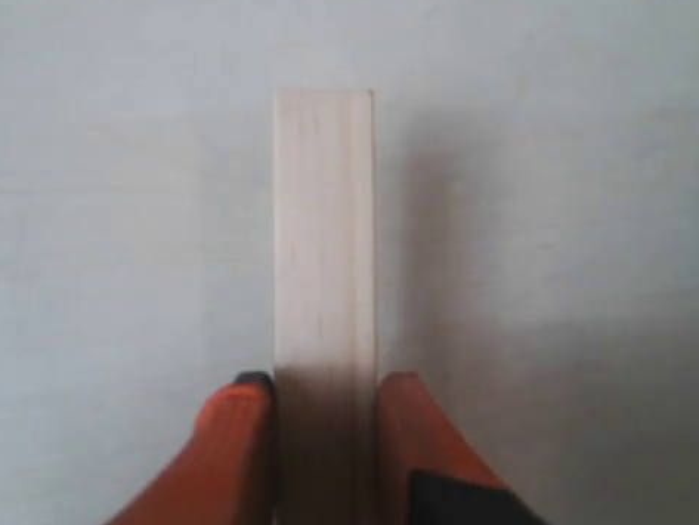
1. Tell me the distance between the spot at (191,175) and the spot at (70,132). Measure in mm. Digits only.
29
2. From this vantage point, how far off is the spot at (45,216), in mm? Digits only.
159
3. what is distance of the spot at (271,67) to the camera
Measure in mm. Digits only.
170
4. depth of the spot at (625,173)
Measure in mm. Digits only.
180
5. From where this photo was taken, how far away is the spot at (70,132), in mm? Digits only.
162
